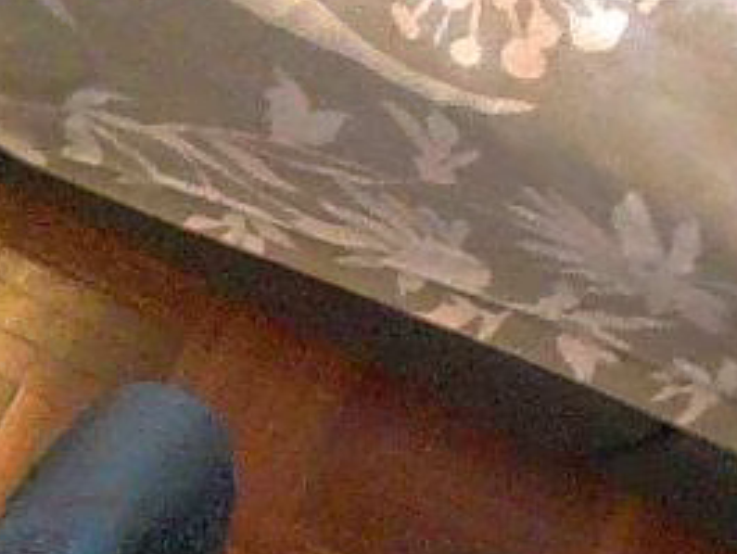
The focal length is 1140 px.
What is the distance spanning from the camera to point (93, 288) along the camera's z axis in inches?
27.42

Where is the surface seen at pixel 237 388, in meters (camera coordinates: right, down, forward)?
(-0.079, 0.068, 0.685)

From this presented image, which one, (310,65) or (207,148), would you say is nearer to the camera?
(310,65)

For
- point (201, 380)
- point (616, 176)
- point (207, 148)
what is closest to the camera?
point (616, 176)

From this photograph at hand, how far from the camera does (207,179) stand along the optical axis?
17.76 inches

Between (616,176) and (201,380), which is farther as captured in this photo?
(201,380)

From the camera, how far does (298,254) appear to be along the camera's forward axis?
0.481 metres

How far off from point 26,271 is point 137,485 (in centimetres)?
64.5

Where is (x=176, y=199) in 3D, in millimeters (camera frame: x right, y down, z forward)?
(-80, -32, 485)

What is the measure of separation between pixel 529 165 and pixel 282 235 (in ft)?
0.530

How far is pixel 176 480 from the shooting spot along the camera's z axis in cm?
8.7

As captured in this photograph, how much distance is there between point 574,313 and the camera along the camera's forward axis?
0.409 m

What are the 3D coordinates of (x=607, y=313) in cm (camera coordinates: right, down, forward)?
(8.4, 1.3, 39.3)

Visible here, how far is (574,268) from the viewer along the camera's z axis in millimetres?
373

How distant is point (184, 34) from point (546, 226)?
124 mm

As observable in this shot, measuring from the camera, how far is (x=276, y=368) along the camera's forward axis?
2.256 ft

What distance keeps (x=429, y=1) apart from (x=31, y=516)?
248 millimetres

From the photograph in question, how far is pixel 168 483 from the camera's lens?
85 mm

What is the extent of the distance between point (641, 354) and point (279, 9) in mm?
184

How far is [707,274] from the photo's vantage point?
327mm

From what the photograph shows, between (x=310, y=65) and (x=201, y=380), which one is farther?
(x=201, y=380)

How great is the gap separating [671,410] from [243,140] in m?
0.198

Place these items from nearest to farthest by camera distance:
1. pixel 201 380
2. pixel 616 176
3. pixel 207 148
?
pixel 616 176 < pixel 207 148 < pixel 201 380
